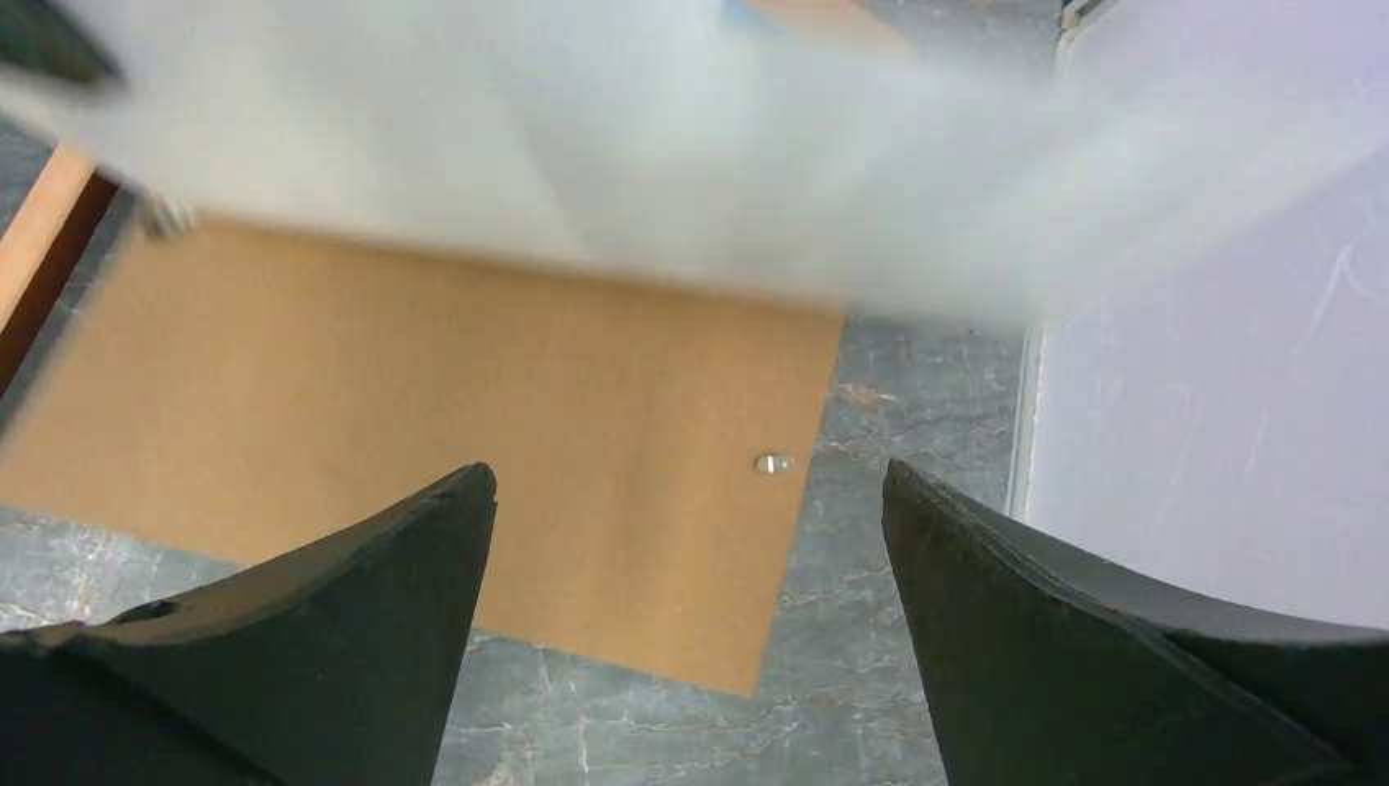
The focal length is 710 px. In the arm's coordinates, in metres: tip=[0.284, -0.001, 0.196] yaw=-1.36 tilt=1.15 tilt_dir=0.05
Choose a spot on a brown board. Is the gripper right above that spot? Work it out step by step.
Brown board: pixel (287, 372)
Spot straight below the gripper: (551, 524)
Gap right in the picture: about -0.114 m
Gap up in the picture: about 0.060 m
Picture right, in the arm's axes = (cos(yaw), sin(yaw)) = (cos(-1.36), sin(-1.36)) = (0.209, -0.978)
Picture up, in the arm's axes = (-sin(yaw), cos(yaw)) = (0.978, 0.209)
Move = gap right * picture right + gap up * picture up = -0.114 * (0.209, -0.978) + 0.060 * (0.978, 0.209) = (0.035, 0.124) m
Target = tip + move = (0.284, -0.001) + (0.035, 0.124) = (0.319, 0.123) m
Length of the move = sqrt(0.035^2 + 0.124^2) = 0.129 m
Lined up (within 0.02 m)? 0.129 >= 0.02, so no
